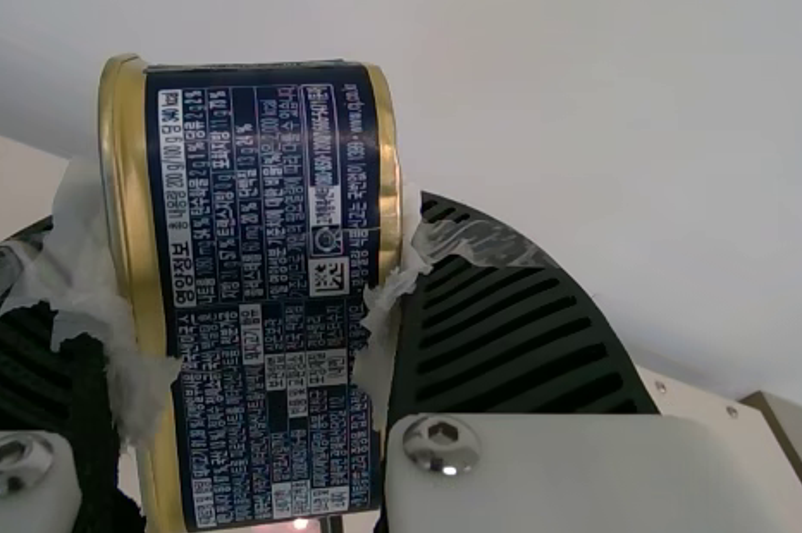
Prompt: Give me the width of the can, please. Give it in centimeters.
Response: 4.0 centimetres.

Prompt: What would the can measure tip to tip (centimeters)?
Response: 8.0 centimetres.

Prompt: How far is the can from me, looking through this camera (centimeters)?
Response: 10.5 centimetres.

